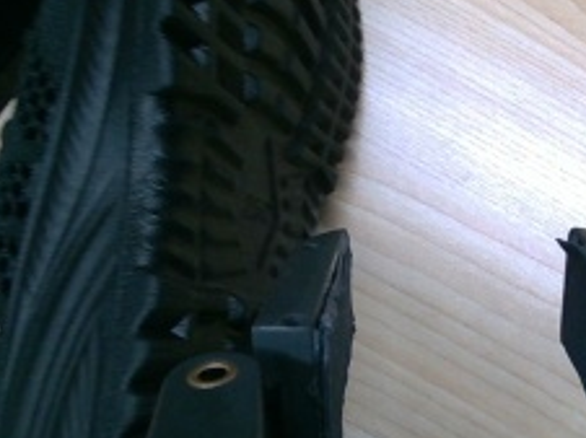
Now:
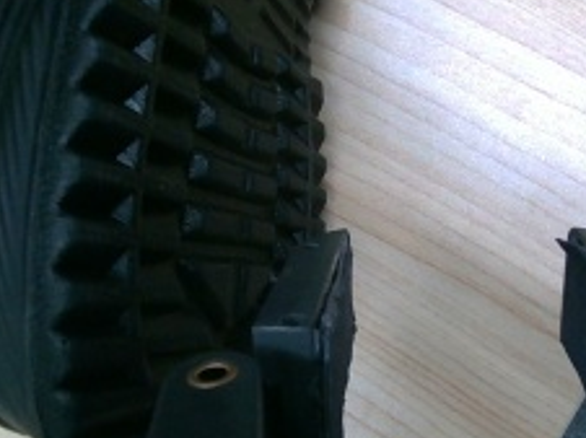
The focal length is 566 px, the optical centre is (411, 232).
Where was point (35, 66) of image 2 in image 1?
[77, 412]
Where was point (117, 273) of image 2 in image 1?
on the gripper
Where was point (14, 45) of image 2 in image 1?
[58, 387]
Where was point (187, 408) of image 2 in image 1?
on the gripper
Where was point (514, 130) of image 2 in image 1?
[504, 331]
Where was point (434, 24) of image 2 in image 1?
[426, 229]
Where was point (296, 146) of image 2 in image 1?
hidden
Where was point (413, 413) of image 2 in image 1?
out of view
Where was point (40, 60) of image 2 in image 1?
[82, 408]
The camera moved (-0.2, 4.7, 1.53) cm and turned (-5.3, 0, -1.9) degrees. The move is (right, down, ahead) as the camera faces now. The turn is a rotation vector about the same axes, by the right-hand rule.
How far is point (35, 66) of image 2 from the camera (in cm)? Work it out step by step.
In image 1: (77, 412)
Lens distortion: small
Without the rotation = (77, 412) rotated by (5.3, 0, 1.9) degrees = (80, 345)
Disparity in y = 345 - 66 = 279 px
Pixels from centre = 345 - 232 = 113 px
Depth = (focal length * move down - pixels from centre * move ahead) / disparity = (566 * 4.7 - 113 * 1.53) / 279 = (2660.2 - 172.89) / 279 = 2487.31 / 279 = 8.9 cm
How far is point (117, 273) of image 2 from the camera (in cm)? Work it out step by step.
In image 1: it moves with the camera, so can't triangulate
Depth by eye ≈ 9.1 cm
